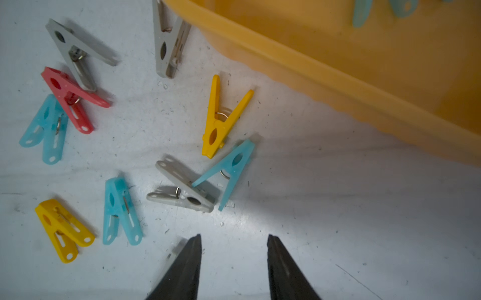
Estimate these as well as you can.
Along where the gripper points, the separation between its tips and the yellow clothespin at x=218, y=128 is 53 mm.
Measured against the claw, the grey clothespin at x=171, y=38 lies left.
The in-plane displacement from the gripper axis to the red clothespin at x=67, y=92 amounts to 135 mm left and 67 mm up.
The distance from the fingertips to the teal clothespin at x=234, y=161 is 53 mm.
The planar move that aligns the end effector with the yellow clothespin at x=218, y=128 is 14 mm left and 46 mm up.
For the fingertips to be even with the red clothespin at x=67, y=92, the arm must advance 76 mm.
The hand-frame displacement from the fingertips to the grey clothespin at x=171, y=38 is 47 mm left, 101 mm up and 77 mm forward.
